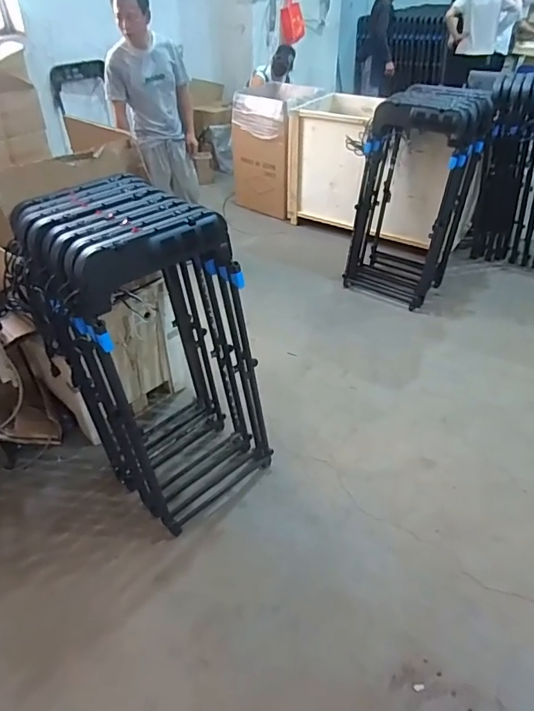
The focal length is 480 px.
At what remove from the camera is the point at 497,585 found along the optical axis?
1583 mm

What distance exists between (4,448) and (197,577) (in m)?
1.015

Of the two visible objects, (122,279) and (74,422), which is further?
(74,422)

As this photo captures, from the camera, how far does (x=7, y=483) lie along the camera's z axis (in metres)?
1.906

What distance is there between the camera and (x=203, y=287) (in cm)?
175.3

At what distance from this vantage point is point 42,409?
2.126m

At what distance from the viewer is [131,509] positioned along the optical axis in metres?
1.862

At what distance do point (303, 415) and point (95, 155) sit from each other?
1.344 m

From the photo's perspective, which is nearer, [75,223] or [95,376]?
[75,223]

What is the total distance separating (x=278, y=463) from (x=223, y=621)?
0.642m

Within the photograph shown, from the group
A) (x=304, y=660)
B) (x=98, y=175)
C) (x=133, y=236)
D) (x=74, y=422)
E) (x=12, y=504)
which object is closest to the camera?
(x=133, y=236)

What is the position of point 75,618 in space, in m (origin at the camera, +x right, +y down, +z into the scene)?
(-0.628, 0.858, 1.548)

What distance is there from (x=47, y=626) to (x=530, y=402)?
7.171 ft

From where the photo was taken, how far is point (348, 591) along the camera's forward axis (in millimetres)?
1585

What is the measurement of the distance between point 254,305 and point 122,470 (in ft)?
3.917

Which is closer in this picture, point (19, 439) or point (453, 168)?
point (19, 439)

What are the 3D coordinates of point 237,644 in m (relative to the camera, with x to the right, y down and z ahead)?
(-0.093, 0.901, 1.483)

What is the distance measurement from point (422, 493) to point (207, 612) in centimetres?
91.7

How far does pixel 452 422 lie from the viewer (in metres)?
2.180

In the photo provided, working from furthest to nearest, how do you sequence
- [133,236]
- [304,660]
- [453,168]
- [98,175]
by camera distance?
[453,168], [98,175], [304,660], [133,236]

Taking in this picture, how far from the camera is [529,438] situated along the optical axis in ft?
6.829

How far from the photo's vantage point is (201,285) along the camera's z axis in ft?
5.766

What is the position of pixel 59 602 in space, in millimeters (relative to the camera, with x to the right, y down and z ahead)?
(-694, 828, 1584)
